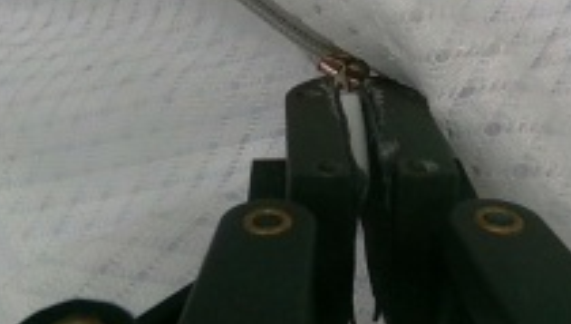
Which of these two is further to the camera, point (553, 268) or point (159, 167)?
point (159, 167)

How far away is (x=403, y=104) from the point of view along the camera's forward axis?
0.301ft

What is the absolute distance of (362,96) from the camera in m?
0.097

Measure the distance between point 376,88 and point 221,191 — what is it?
3.6cm

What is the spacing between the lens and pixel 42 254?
13.6 centimetres

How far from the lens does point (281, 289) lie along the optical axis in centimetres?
6.1

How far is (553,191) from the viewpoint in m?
0.098

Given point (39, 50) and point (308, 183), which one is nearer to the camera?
point (308, 183)

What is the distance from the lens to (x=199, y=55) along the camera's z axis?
127 millimetres

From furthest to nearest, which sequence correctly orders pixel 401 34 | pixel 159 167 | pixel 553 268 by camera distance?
1. pixel 159 167
2. pixel 401 34
3. pixel 553 268

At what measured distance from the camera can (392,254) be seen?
77mm

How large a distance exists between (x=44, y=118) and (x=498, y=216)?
0.376ft

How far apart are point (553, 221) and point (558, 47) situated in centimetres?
4.0

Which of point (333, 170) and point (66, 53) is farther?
point (66, 53)

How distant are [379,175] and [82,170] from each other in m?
0.084

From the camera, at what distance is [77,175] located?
0.459 ft

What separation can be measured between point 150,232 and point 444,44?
68 mm

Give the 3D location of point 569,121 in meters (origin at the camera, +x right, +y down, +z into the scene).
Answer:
(0.055, -0.008, 0.111)

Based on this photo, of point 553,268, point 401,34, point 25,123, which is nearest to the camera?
point 553,268

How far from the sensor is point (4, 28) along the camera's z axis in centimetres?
15.9

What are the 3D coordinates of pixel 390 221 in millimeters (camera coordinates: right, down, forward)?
(14, 8, 77)

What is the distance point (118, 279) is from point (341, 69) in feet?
0.191

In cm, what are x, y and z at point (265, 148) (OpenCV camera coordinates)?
(-0.4, -0.3, 11.3)
